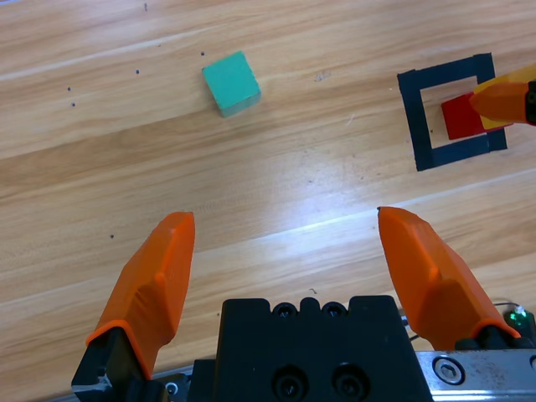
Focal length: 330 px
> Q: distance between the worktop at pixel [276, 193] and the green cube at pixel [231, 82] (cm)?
My estimate is 11.6 centimetres.
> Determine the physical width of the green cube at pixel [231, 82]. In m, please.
Approximately 0.042 metres.
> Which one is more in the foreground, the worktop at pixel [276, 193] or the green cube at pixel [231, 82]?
The green cube, it seems.
